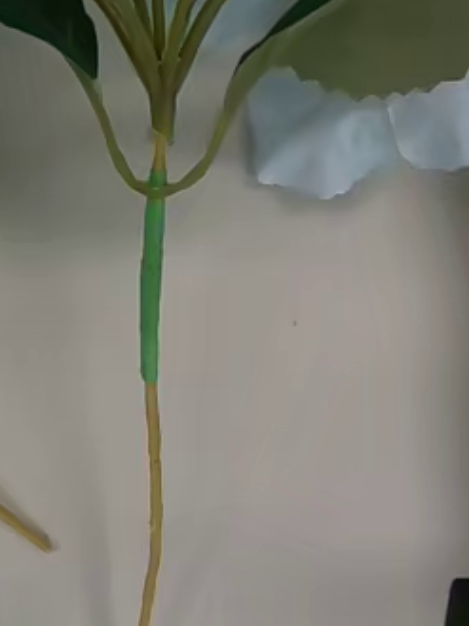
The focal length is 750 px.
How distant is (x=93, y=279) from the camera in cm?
18.9

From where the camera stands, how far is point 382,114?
180 mm

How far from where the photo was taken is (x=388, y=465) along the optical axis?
0.718ft

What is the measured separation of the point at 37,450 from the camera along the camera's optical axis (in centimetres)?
19.8

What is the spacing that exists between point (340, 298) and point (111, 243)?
0.063 m

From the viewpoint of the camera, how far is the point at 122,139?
0.182m

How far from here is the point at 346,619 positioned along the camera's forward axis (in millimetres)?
229

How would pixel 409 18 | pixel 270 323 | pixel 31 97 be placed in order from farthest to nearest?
1. pixel 270 323
2. pixel 31 97
3. pixel 409 18

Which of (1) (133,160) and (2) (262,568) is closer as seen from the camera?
(1) (133,160)

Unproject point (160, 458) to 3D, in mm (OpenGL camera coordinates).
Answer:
(-20, -38, -205)

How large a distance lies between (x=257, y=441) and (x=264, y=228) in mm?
59

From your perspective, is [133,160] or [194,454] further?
[194,454]

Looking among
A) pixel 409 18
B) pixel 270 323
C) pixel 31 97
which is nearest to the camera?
pixel 409 18

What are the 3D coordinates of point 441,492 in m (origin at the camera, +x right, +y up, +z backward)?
(0.059, -0.051, -0.224)

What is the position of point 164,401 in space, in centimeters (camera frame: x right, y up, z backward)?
(-1.9, -2.3, -20.1)

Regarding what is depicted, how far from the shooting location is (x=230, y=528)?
214 millimetres

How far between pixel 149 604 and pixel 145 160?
123 millimetres

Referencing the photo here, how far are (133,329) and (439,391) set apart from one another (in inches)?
3.45

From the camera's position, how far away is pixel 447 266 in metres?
0.207

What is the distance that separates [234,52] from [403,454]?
0.121 meters

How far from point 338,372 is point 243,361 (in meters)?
0.027

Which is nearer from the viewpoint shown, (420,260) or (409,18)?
(409,18)

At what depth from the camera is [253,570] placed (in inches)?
8.62
